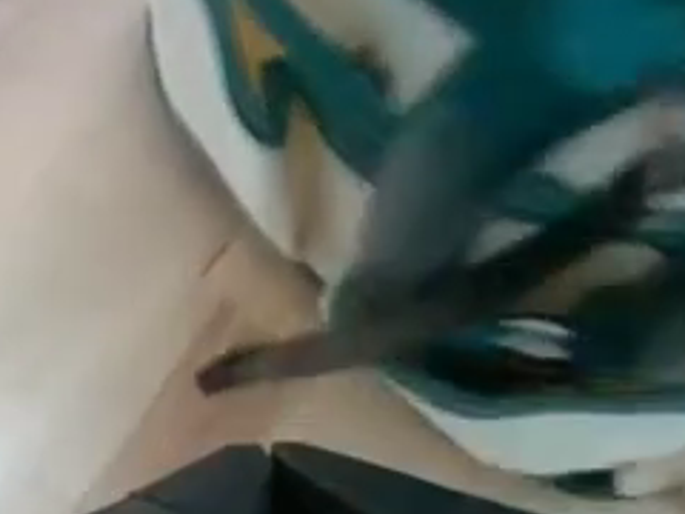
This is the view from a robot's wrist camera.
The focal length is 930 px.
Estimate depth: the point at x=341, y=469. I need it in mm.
87 mm
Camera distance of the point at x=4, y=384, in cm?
20.1 cm
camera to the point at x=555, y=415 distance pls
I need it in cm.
18.7 cm
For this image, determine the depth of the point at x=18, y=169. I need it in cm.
22.3 cm
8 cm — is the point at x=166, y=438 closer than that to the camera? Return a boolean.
False
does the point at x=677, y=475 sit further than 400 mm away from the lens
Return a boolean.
False
